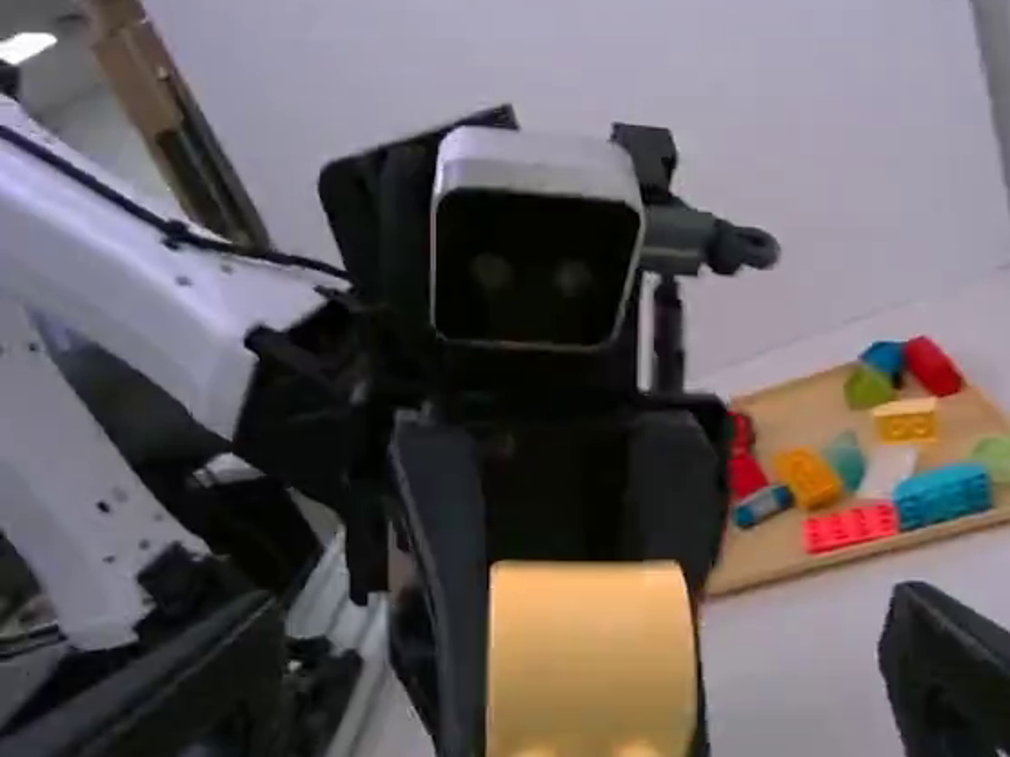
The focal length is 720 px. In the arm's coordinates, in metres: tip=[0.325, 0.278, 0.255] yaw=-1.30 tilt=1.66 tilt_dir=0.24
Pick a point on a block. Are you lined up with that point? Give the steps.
Block: pixel (594, 658)
Spot straight below the gripper: (624, 701)
Gap right in the picture ≈ -0.003 m
Gap up in the picture ≈ 0.006 m
Picture right, in the arm's axes = (cos(yaw), sin(yaw)) = (cos(-1.30), sin(-1.30)) = (0.267, -0.964)
Picture up, in the arm's axes = (-sin(yaw), cos(yaw)) = (0.964, 0.267)
Move = gap right × picture right + gap up × picture up = -0.003 × (0.267, -0.964) + 0.006 × (0.964, 0.267) = (0.005, 0.004) m
New position = tip + move = (0.325, 0.278) + (0.005, 0.004) = (0.330, 0.282) m
Distance to move = √(0.005² + 0.004²) = 0.006 m
Lined up (within 0.02 m)? 0.006 < 0.02, so yes
